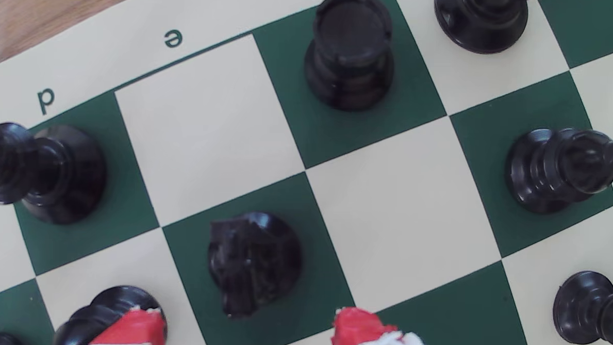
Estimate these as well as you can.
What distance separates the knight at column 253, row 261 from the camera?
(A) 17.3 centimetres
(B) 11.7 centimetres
(B)
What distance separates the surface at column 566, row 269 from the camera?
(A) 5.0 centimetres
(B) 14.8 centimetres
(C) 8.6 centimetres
(B)
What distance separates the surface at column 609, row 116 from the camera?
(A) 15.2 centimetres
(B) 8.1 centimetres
(A)
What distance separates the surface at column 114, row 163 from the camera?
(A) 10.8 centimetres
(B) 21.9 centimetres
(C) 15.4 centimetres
(C)
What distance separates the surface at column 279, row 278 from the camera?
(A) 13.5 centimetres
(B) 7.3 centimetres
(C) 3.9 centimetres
(A)
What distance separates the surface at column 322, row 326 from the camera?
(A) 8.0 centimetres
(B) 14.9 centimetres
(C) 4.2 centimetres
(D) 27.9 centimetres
(B)
